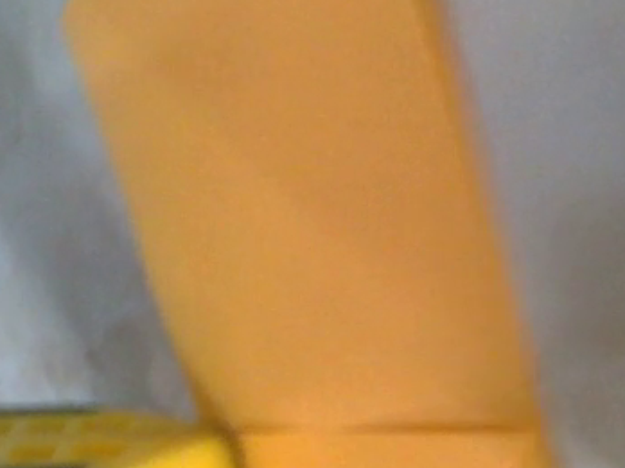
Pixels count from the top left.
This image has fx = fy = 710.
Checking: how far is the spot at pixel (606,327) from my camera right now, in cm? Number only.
8.8
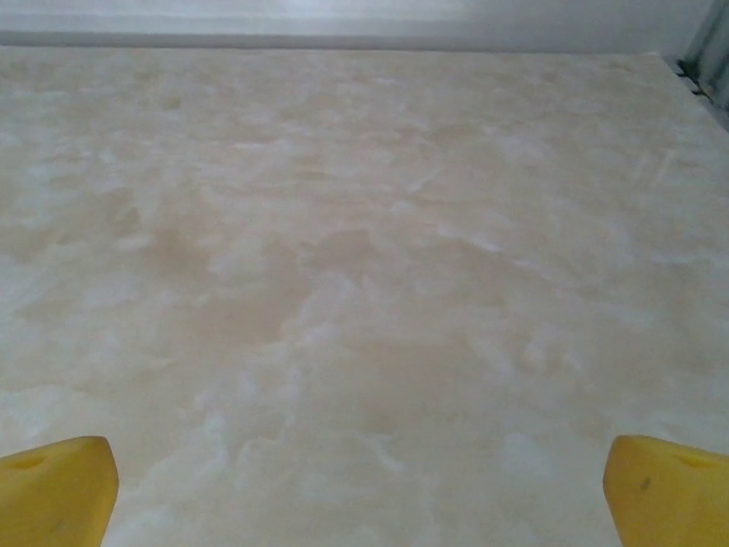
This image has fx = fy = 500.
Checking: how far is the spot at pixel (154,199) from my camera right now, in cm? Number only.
27.1
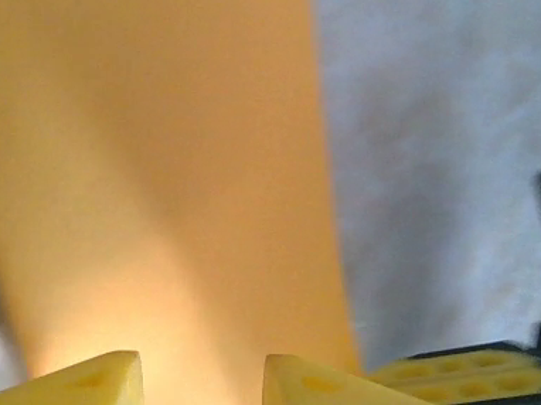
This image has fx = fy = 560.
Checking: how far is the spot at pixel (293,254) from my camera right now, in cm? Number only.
16.5
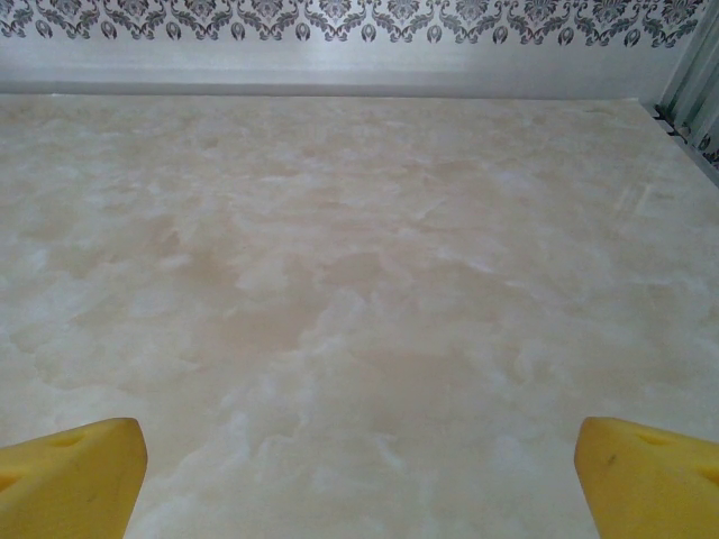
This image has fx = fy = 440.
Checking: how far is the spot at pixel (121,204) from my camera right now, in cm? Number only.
29.1
